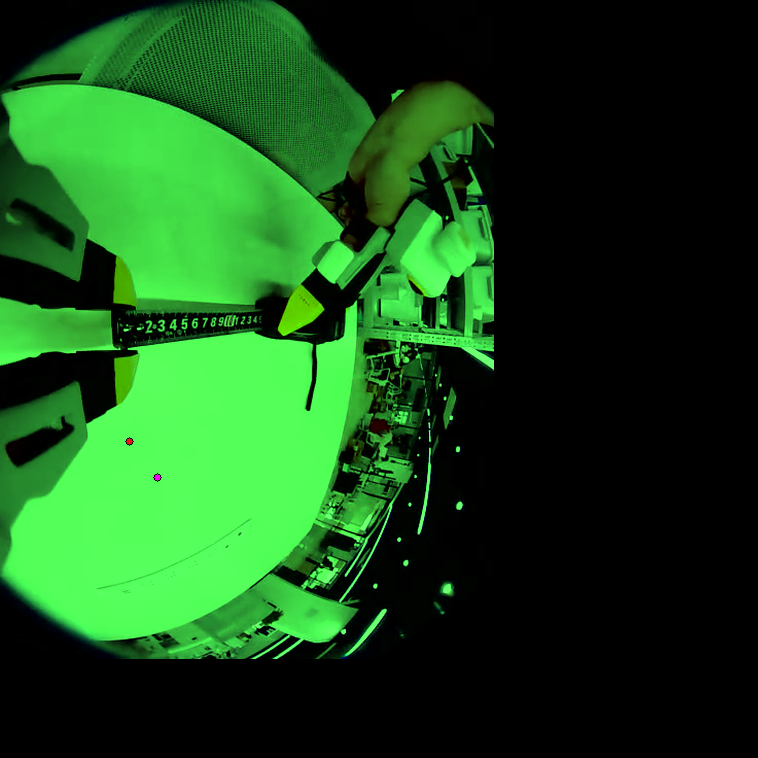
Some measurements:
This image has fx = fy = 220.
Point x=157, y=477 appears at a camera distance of one hundred fifty-nine millimetres.
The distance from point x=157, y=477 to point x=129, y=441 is fifty-two millimetres.
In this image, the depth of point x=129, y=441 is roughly one hundred forty-two millimetres.
